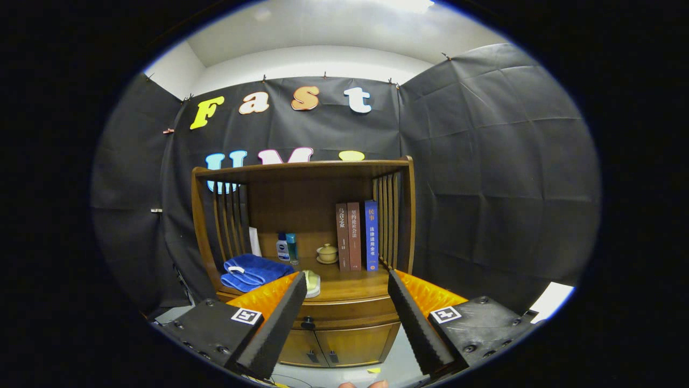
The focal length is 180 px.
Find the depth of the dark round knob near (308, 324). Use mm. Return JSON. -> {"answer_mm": 325}
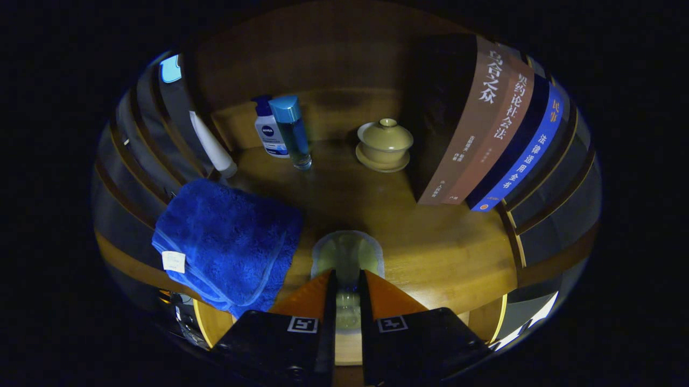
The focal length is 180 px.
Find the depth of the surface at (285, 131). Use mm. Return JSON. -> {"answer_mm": 200}
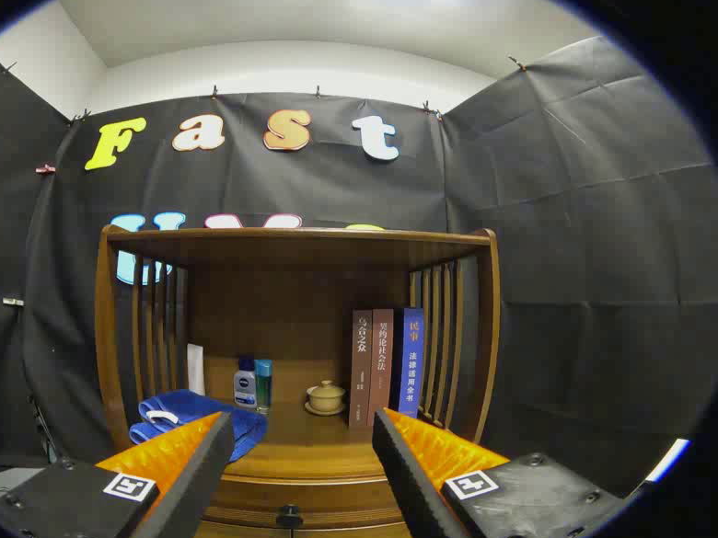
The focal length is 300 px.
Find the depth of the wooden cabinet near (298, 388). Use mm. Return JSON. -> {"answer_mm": 638}
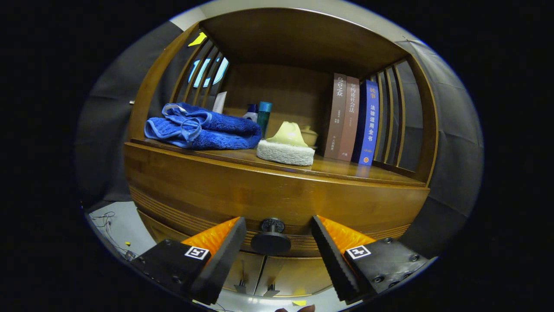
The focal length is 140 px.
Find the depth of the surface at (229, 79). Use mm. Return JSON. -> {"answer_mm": 428}
